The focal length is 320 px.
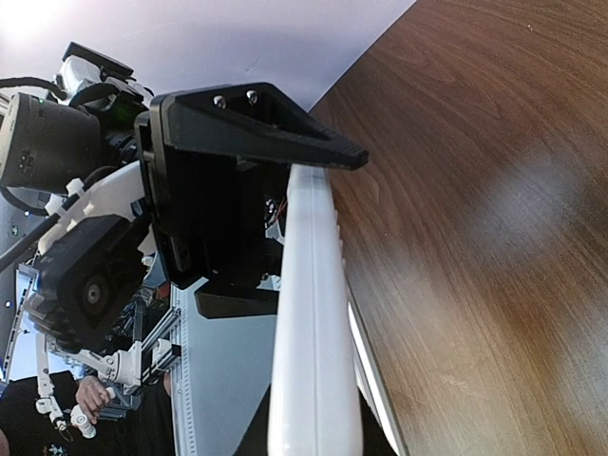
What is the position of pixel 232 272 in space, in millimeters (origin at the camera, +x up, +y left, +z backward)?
(-26, 42, -175)

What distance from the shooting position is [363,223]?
0.421m

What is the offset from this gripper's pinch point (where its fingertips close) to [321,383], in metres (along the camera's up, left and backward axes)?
(0.026, -0.001, 0.039)

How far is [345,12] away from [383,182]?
1.256 ft

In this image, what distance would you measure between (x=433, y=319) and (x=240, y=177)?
241 mm

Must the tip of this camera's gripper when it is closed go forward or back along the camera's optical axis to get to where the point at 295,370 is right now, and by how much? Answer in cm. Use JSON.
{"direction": "back", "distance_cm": 3.6}

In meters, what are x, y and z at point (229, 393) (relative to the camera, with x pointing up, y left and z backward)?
(-0.293, 0.138, -0.501)

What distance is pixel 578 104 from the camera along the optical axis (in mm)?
236

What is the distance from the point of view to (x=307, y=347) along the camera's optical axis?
61mm

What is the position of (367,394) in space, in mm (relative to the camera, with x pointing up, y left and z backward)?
(-187, -65, -321)

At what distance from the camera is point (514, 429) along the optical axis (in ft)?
0.643

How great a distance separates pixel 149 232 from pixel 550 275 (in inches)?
11.99

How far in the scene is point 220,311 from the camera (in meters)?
0.162

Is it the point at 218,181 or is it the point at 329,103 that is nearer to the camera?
the point at 218,181

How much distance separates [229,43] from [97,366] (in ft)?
3.142

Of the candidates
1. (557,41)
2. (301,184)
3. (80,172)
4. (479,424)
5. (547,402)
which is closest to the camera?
(301,184)

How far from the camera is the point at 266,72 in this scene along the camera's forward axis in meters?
0.604

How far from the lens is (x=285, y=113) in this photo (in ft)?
0.469

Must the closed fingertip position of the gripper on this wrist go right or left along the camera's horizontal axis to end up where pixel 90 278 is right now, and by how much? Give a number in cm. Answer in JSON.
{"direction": "left", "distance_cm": 8.1}

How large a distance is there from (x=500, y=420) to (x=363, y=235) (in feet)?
0.900

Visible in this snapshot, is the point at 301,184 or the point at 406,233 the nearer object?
the point at 301,184

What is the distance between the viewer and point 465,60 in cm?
37.1

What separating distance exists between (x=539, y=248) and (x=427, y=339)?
0.141 metres

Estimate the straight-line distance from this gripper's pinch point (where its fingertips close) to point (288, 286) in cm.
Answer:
4.3

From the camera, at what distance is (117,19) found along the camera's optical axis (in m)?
0.450

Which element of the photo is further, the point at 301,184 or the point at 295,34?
the point at 295,34

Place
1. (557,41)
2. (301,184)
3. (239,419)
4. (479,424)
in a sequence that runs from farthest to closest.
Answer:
(239,419) → (557,41) → (479,424) → (301,184)
